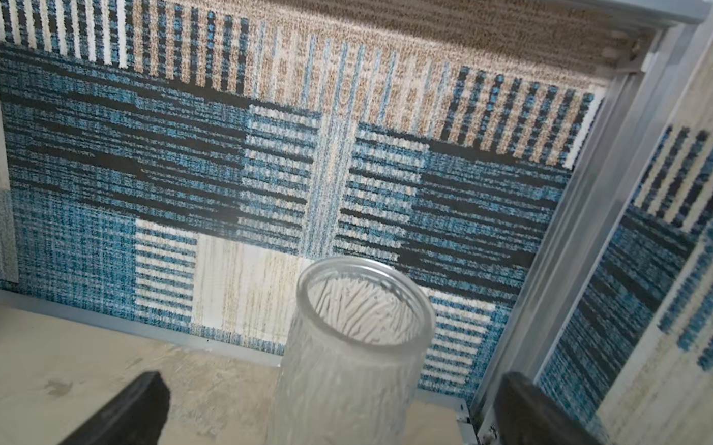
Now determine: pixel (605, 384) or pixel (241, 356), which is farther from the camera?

pixel (241, 356)

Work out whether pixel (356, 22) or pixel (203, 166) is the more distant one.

pixel (203, 166)

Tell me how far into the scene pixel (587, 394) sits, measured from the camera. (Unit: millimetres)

305 millimeters

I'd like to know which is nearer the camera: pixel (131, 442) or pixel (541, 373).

pixel (131, 442)

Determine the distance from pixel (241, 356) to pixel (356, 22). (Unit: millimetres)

342 millimeters

